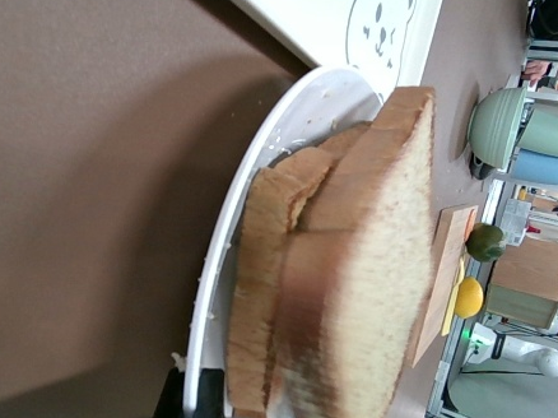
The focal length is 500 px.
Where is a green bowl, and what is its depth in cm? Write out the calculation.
Position in the image: (493, 128)
Endpoints: (485, 162), (503, 88)
Size in pixels = √((503 - 485)² + (162 - 88)²) = 76 px
Actual size ≈ 10.7 cm
Depth = focal length × actual size / size in pixels = 500 × 10.7 / 76 = 70.4 cm
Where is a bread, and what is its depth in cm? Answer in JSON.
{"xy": [357, 269], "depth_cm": 15.8}
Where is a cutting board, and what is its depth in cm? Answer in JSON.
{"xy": [456, 218], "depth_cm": 73.8}
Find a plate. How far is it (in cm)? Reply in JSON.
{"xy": [331, 97], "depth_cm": 19.6}
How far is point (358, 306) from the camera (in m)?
0.17
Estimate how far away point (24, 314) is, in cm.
12.8
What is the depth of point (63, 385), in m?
0.14
